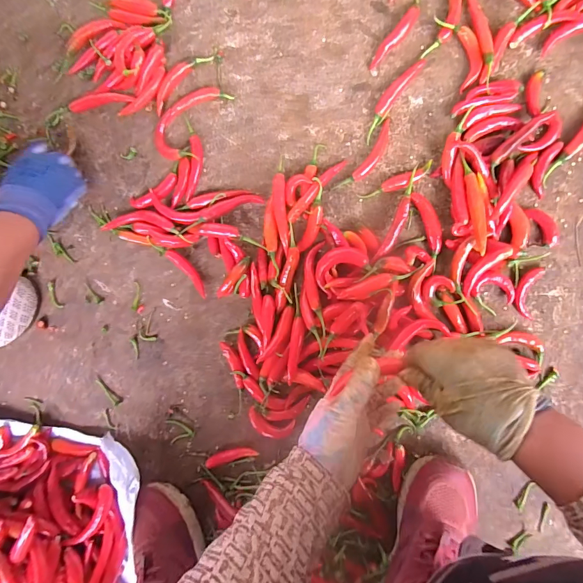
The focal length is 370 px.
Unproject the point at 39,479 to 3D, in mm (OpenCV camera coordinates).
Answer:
(-380, 285, 606)

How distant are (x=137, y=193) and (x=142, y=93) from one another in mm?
148

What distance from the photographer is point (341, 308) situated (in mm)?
501

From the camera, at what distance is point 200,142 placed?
547mm

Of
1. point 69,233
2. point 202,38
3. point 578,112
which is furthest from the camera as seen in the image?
point 69,233

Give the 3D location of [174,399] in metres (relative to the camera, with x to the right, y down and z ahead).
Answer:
(-0.175, 0.164, 0.586)

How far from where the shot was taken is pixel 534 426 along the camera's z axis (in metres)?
0.28

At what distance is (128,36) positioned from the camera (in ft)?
1.77

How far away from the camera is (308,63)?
1.695 ft

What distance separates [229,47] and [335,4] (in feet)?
0.54

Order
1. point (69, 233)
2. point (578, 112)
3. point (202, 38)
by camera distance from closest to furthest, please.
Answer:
1. point (578, 112)
2. point (202, 38)
3. point (69, 233)

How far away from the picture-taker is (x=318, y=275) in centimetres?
50.2

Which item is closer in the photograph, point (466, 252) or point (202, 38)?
point (466, 252)

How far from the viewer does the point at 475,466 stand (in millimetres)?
510

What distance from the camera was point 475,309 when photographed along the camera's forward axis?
0.47 metres

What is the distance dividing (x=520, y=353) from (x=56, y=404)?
0.71m

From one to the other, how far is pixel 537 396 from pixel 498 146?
332 mm

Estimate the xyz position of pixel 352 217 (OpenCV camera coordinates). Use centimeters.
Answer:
(8.9, -10.8, 52.0)

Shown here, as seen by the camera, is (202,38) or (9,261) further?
(202,38)

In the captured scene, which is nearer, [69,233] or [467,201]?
[467,201]

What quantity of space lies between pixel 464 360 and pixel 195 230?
0.40 metres

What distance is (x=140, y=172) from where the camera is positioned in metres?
0.57

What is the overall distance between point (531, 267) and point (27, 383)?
31.07 inches
